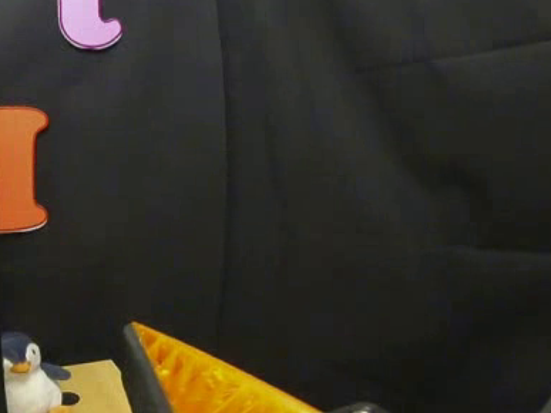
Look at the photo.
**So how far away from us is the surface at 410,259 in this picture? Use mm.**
897 millimeters.

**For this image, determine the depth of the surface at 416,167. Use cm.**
87 centimeters.

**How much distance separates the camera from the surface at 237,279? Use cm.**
124 centimeters.

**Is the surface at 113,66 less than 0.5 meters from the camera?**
No.

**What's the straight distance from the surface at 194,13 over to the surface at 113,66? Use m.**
0.27 meters.

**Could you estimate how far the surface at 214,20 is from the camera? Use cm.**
111 centimeters.

